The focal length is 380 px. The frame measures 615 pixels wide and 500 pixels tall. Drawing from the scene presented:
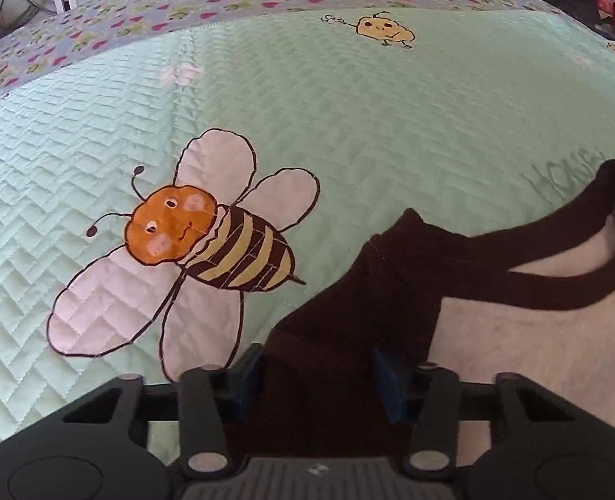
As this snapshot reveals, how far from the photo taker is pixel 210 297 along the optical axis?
176 mm

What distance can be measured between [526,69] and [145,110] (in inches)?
16.68

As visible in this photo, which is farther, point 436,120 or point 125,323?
point 436,120

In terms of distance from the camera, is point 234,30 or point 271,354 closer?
point 271,354

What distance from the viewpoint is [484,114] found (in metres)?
0.282

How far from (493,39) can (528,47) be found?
0.058 metres

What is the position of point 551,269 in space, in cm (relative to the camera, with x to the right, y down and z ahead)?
(12.9, 0.9, 16.9)

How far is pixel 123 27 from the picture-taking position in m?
0.514

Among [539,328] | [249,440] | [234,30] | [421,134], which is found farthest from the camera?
[234,30]

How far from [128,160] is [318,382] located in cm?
21.5

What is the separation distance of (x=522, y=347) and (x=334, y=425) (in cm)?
9.1

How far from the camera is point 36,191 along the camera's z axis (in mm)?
237

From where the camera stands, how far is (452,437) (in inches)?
2.52

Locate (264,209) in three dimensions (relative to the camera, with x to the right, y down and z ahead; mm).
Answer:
(-25, -23, 213)

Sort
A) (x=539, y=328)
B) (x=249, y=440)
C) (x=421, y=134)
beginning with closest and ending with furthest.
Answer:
(x=249, y=440) < (x=539, y=328) < (x=421, y=134)

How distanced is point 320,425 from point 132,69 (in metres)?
0.418

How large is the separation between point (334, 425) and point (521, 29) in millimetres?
639

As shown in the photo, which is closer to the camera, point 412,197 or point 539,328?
point 539,328

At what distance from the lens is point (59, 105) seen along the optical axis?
0.332 meters

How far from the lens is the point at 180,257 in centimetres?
19.3

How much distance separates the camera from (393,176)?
0.228 m

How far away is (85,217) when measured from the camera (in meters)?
0.215

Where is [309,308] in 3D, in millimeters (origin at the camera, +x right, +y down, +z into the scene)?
(1, 24, 152)
